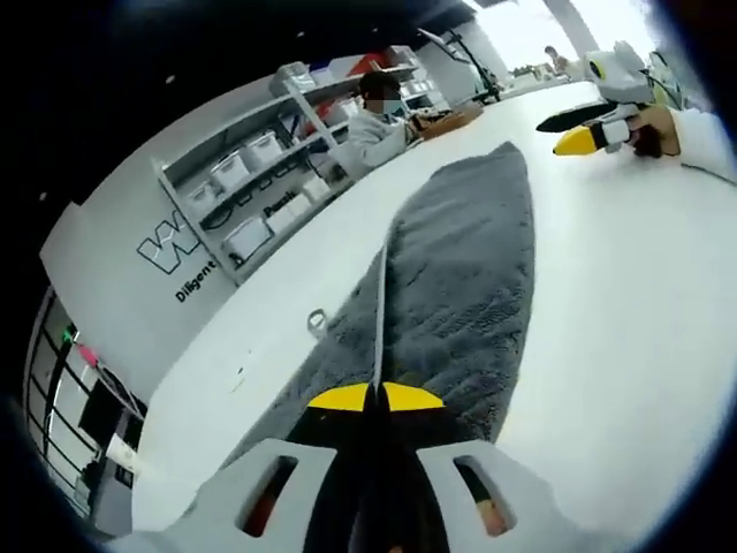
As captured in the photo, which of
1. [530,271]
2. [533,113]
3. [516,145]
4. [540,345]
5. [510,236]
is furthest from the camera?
[533,113]

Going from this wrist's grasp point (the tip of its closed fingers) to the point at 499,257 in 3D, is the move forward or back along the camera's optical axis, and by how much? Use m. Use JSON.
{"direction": "forward", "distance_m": 0.031}

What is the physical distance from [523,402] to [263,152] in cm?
226.2

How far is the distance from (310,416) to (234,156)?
2.112 m

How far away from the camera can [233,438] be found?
17.1 cm

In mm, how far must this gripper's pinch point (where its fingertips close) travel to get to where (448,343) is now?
45

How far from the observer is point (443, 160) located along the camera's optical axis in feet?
1.745

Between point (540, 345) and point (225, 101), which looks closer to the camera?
point (540, 345)

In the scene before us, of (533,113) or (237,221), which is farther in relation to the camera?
(237,221)

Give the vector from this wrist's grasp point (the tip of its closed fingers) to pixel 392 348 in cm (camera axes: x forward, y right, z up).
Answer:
(0.6, 1.3, 1.1)

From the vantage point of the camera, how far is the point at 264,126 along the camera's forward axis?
2.258 metres

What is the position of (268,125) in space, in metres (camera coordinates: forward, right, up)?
(2.326, -1.253, 1.821)

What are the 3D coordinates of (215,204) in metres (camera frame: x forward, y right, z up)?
(1.561, -1.229, 0.563)

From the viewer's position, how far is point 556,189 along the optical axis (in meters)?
0.188

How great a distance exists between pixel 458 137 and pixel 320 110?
287.6 centimetres

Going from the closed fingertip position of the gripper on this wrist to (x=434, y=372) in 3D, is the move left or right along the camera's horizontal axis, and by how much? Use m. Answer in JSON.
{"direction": "right", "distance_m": 0.031}

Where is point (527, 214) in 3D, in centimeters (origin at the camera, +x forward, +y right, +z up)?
(18.1, 13.8, 5.5)

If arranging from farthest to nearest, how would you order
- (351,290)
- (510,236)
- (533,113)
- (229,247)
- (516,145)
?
(229,247) → (533,113) → (516,145) → (351,290) → (510,236)

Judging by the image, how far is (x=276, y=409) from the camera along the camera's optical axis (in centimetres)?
16.6

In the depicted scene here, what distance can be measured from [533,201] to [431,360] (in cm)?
19.8

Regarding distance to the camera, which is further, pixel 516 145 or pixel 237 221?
pixel 237 221

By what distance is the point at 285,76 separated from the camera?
1.840 m

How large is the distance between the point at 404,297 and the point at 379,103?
130.3 cm

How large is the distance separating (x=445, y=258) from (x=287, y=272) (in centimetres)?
39.9

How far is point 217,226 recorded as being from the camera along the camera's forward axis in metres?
2.056

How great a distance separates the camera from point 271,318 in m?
0.351

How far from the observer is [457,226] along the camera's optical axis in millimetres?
227
